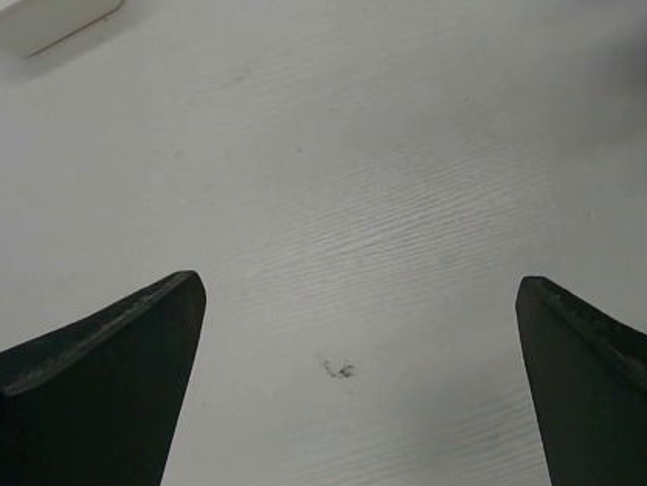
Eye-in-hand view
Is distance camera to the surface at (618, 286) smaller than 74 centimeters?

yes

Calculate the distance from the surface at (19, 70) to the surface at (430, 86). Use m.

about 0.267 meters

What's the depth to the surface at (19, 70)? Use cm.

about 40.7 centimeters

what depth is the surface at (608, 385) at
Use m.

about 0.090 meters

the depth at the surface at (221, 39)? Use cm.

about 37.6 centimeters

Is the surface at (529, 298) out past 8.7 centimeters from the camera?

yes

